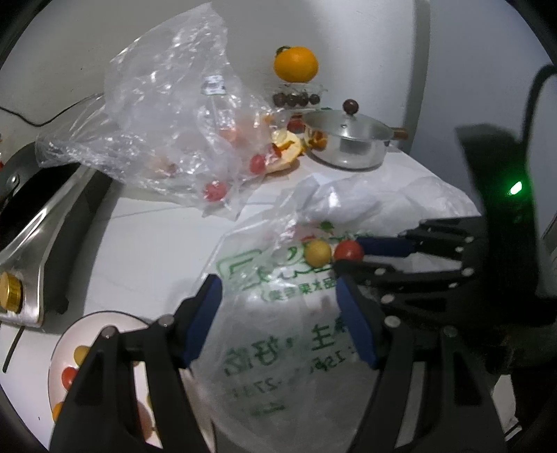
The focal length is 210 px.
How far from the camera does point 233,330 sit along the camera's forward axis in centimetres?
15.6

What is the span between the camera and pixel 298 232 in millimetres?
193

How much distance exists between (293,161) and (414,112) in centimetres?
74.5

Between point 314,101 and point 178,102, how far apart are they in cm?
32.9

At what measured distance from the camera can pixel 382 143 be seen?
29.4 cm

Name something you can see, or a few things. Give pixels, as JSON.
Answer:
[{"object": "plate", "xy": [104, 320]}]

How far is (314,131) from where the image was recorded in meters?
0.321

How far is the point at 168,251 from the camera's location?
219 mm

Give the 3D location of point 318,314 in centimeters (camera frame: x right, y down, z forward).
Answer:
(3.5, 7.6, 16.8)

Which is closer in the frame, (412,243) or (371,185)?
(412,243)

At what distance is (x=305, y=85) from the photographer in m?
0.396

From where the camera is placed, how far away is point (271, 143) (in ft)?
0.991

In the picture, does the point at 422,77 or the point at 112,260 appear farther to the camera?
the point at 422,77

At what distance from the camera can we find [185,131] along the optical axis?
0.221m

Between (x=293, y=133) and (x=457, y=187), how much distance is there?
446 millimetres

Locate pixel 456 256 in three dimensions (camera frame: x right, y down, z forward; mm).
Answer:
(143, 25, 124)

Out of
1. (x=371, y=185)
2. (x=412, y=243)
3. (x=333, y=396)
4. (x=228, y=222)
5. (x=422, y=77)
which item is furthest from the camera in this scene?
(x=422, y=77)

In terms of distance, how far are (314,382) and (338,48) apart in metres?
0.722
